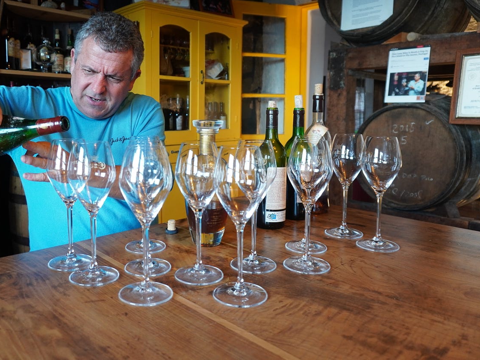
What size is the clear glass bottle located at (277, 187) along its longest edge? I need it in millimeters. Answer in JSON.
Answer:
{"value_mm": 277}
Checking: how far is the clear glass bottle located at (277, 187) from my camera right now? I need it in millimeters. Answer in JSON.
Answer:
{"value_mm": 1117}
